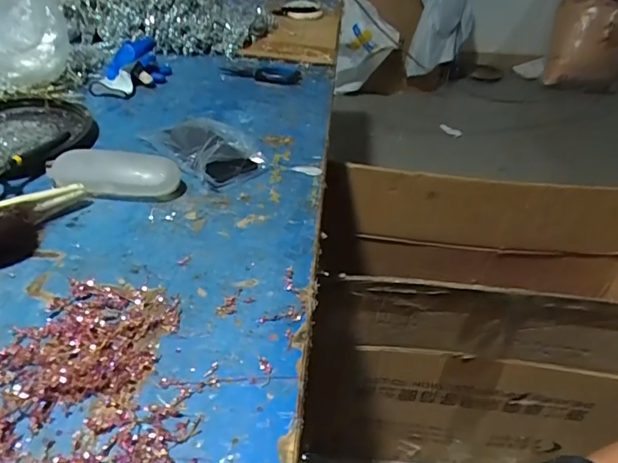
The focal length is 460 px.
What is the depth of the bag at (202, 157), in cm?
67.8
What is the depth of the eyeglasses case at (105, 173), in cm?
59.4
